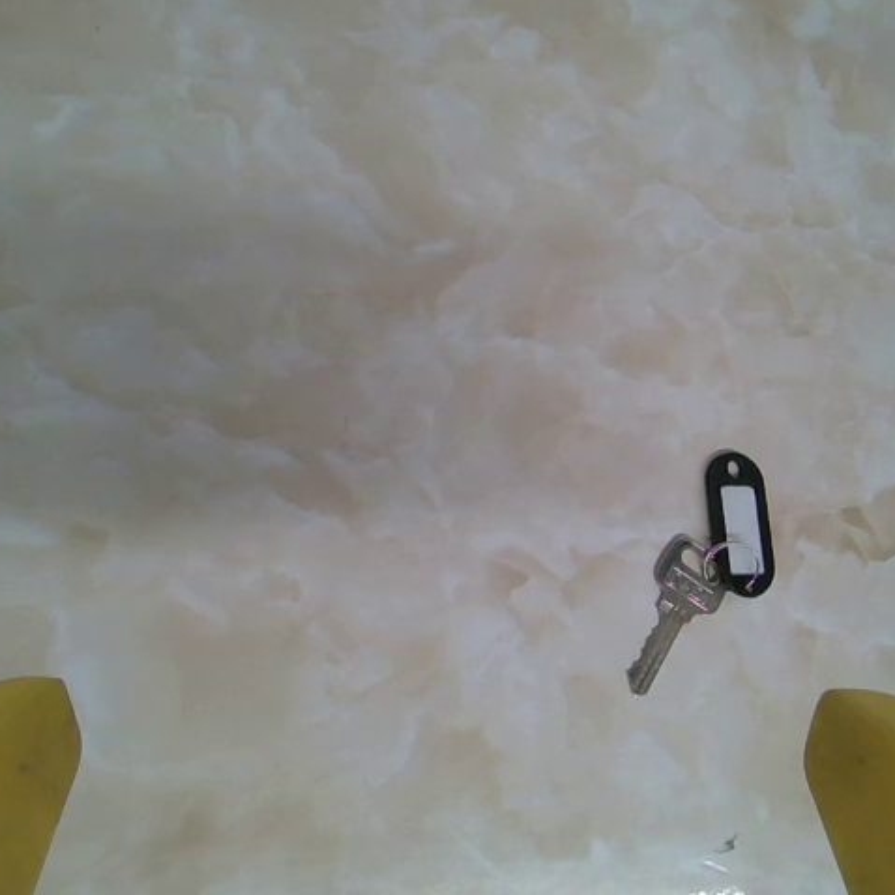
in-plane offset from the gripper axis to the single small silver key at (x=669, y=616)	Right: 7cm, then down: 8cm
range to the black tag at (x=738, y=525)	25cm
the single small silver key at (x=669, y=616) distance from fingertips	16cm
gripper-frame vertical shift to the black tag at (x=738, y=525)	Down: 6cm
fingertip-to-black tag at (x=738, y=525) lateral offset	Right: 10cm
